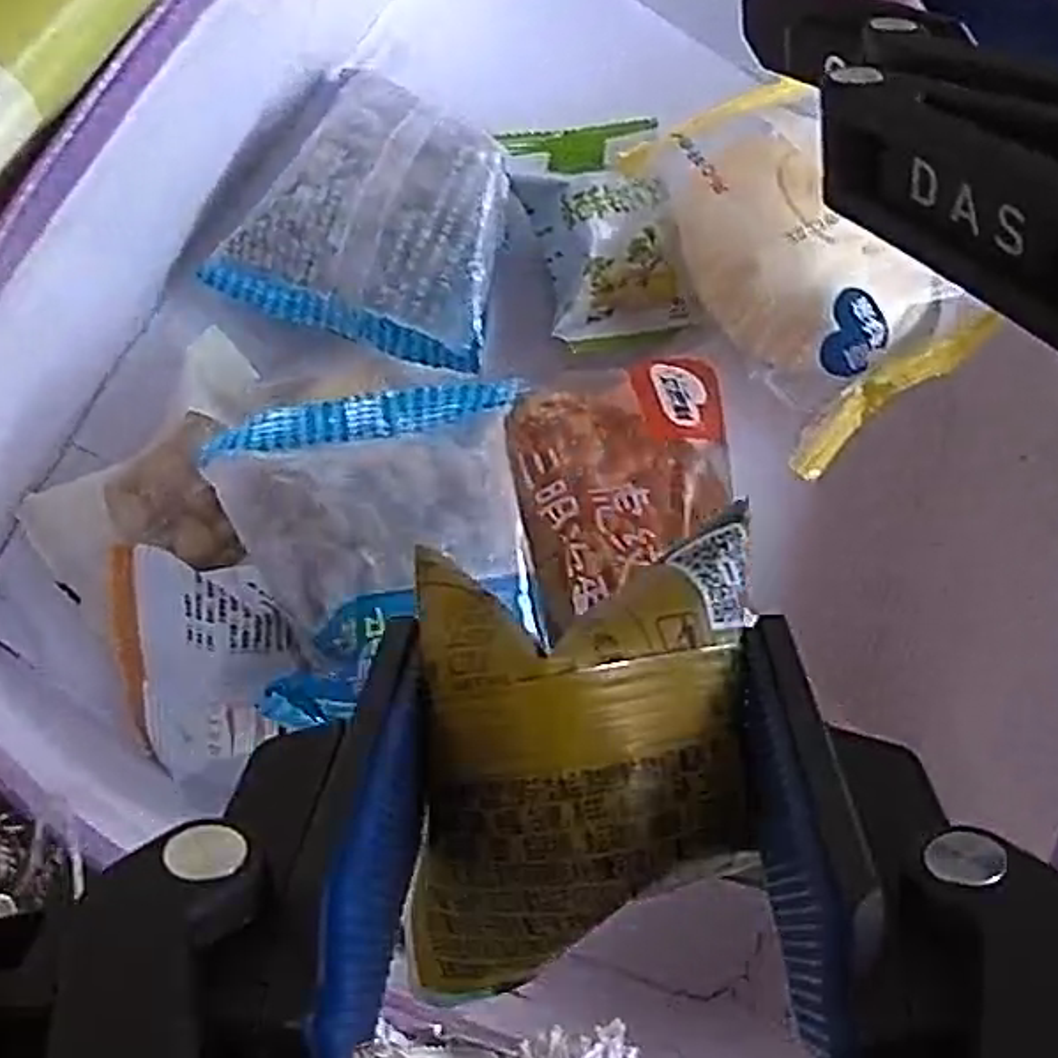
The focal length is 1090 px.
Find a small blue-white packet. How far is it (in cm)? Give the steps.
Pixel: (371, 241)
Edge pixels: (335, 331), (411, 94)
Size in pixels = √((411 − 335)² + (331 − 94)²) = 249 px
Real size ≈ 6.7 cm
Depth = focal length × real size ÷ size in pixels = 1090 × 6.7 ÷ 249 = 29.3 cm
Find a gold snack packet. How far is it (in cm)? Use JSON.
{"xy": [578, 767], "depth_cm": 10.4}
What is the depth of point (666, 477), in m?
0.263
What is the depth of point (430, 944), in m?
0.103
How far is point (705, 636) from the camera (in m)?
0.115
